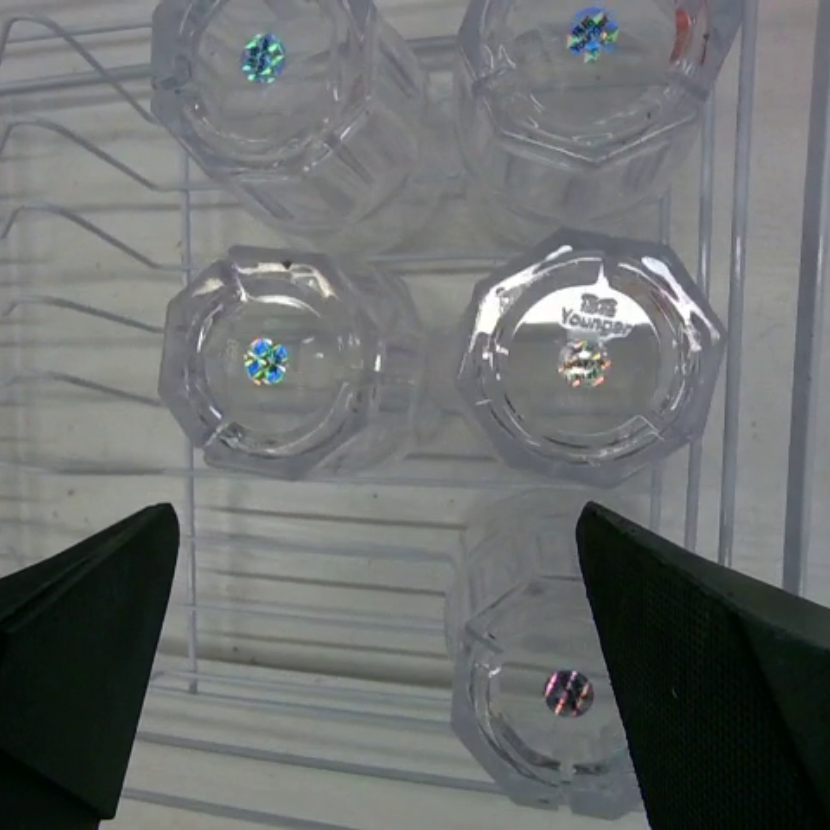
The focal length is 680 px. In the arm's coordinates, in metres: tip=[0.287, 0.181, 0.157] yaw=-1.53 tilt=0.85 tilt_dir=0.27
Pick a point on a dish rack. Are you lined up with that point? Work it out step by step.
Dish rack: pixel (40, 220)
Going straight down, the gripper lands at: (462, 449)
Gap right in the picture ≈ -0.202 m
Gap up in the picture ≈ 0.106 m
Picture right, in the arm's axes = (cos(yaw), sin(yaw)) = (cos(-1.53), sin(-1.53)) = (0.041, -0.999)
Picture up, in the arm's axes = (-sin(yaw), cos(yaw)) = (0.999, 0.041)
Move = gap right × picture right + gap up × picture up = -0.202 × (0.041, -0.999) + 0.106 × (0.999, 0.041) = (0.098, 0.206) m
Goal = tip + move = (0.287, 0.181) + (0.098, 0.206) = (0.385, 0.387) m
Distance to move = √(0.098² + 0.206²) = 0.228 m
Lined up (within 0.02 m)? 0.228 ≥ 0.02, so no
